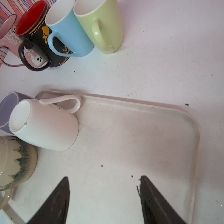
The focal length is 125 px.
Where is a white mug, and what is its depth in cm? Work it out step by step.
Pixel: (46, 128)
Edges: (42, 147), (45, 98)
Size in the image = sqrt((45 - 42)^2 + (147 - 98)^2) = 49 px
True size: about 8.1 cm
Depth = focal length * true size / size in the image = 125 * 8.1 / 49 = 20.7 cm
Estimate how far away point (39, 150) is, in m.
0.296
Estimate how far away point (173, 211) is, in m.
0.061
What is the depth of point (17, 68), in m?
0.497
